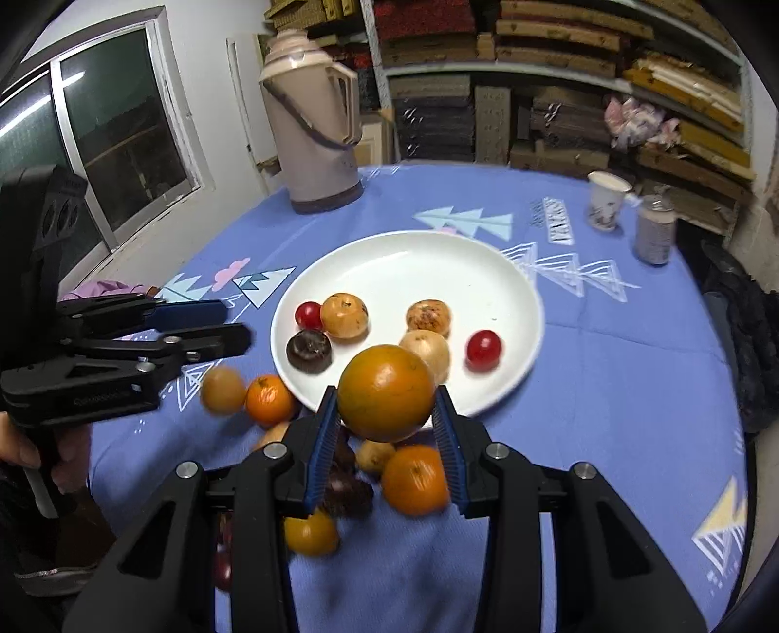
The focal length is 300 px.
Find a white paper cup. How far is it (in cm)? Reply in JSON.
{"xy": [607, 187], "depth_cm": 32.4}
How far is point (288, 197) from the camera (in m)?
0.646
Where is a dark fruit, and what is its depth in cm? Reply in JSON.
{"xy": [309, 350], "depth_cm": 25.5}
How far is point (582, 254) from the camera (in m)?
0.340
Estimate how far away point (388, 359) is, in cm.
10.7
